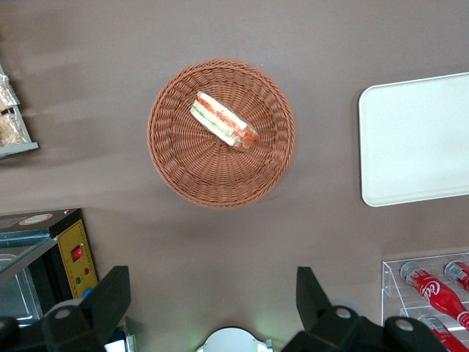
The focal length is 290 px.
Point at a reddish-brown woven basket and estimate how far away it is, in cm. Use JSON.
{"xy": [212, 172], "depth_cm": 62.0}
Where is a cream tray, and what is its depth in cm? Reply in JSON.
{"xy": [418, 140], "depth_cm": 61.6}
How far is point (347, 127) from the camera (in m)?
0.611
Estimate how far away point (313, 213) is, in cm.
65.8
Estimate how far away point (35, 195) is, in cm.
64.6
